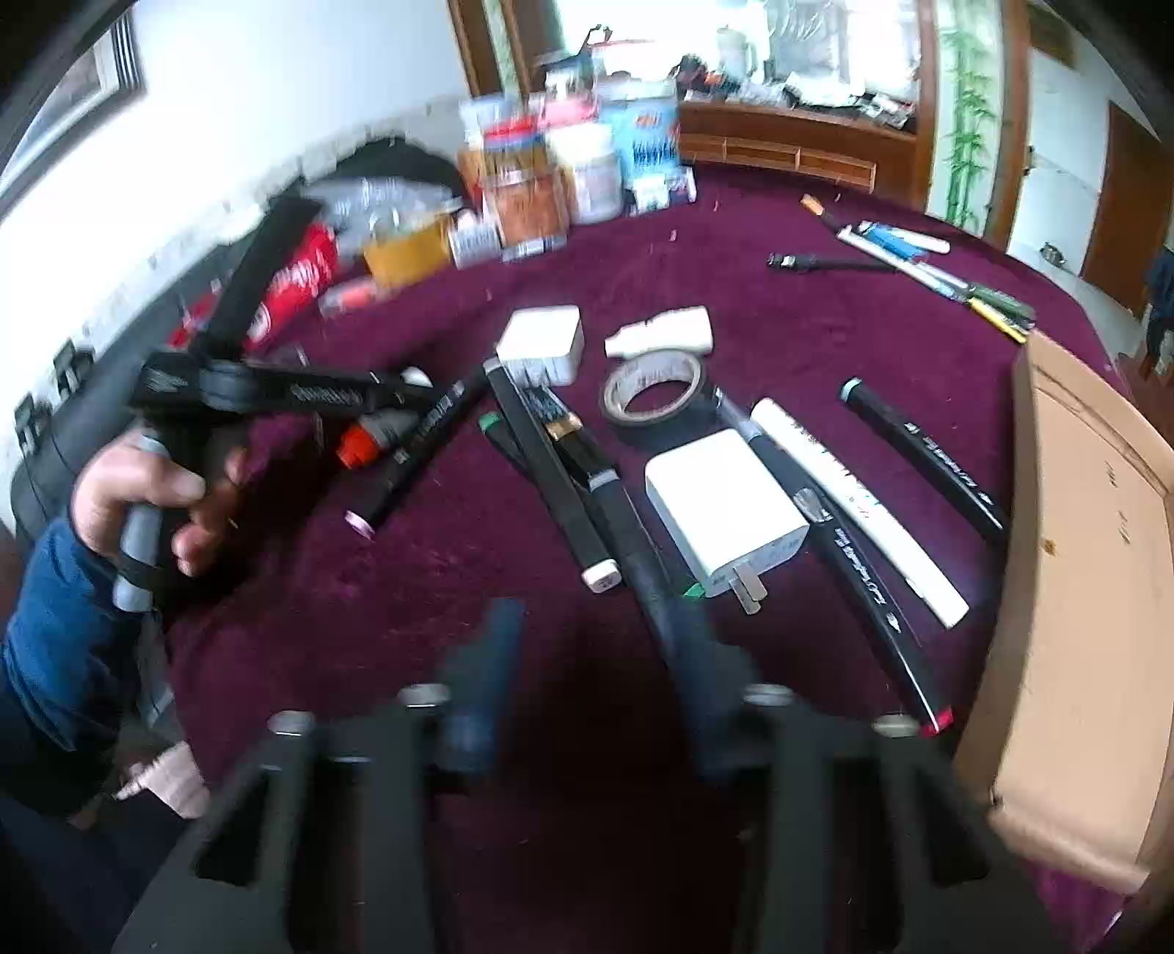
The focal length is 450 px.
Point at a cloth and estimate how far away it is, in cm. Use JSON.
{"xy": [593, 842], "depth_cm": 12.2}
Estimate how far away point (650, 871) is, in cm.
11.3
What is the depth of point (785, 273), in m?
0.317
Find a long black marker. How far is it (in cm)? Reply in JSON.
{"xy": [894, 428], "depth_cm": 19.3}
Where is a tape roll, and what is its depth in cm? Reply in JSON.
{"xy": [687, 419], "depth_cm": 20.0}
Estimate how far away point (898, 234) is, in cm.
35.3
